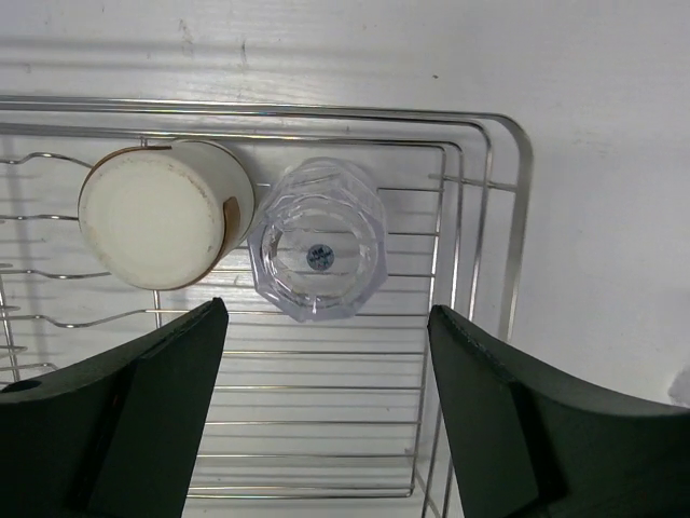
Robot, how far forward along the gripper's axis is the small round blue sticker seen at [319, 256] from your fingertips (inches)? Still 1.8 inches.
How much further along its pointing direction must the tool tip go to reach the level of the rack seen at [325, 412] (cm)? 4.4 centimetres or so.
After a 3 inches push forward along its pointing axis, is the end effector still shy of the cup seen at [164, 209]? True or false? false
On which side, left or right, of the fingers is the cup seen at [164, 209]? Pretty sure it's left.
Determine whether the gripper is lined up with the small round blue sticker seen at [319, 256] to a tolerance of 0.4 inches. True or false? false
